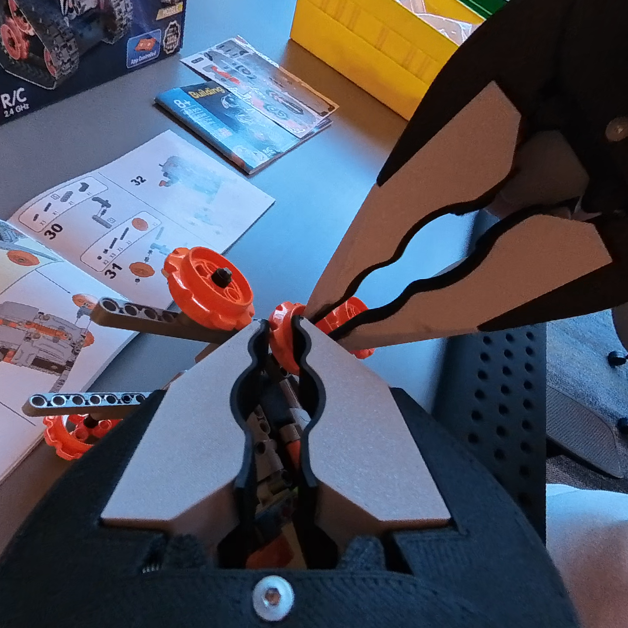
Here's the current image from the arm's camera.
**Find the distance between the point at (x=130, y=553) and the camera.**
2.1 inches.

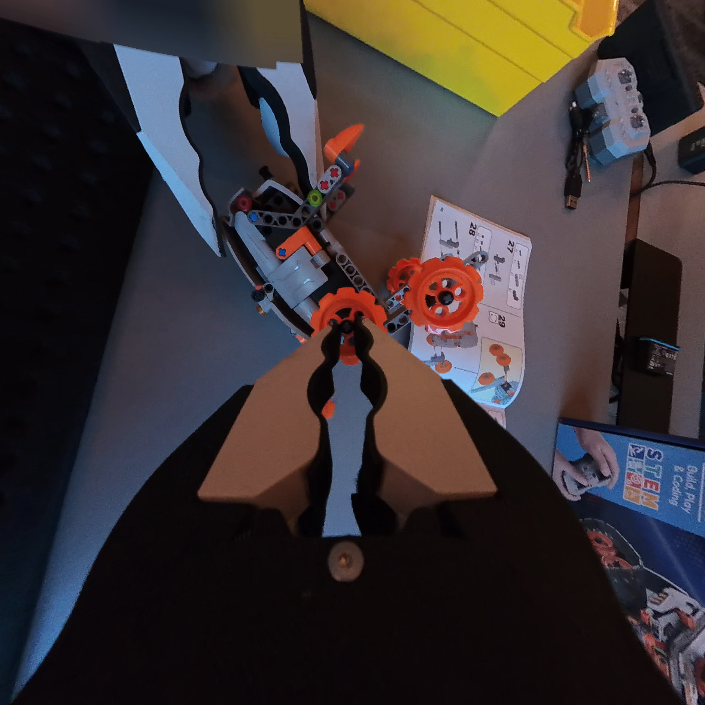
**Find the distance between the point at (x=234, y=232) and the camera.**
7.1 inches.

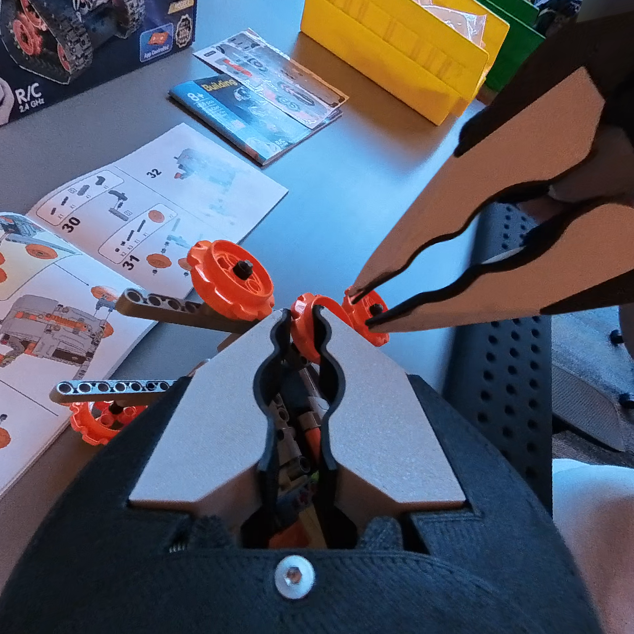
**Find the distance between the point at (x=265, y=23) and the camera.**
21.1 inches.

